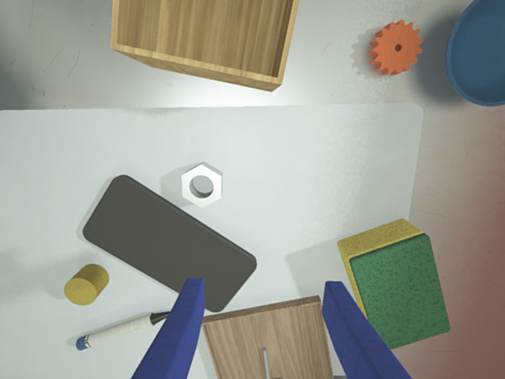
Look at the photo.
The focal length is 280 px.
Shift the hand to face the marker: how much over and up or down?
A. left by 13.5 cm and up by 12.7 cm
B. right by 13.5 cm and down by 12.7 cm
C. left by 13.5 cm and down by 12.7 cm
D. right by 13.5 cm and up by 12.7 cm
C.
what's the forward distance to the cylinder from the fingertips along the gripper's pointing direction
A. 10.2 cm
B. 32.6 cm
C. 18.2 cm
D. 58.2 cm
A.
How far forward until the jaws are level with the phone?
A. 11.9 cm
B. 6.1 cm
A.
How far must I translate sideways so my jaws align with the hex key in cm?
right by 1.2 cm
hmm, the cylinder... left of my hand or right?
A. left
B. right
A.
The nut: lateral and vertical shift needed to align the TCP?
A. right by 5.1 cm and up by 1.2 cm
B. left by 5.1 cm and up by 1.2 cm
B.
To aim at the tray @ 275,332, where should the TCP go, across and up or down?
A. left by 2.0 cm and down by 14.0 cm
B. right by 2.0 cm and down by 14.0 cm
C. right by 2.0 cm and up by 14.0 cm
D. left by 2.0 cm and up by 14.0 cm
B.
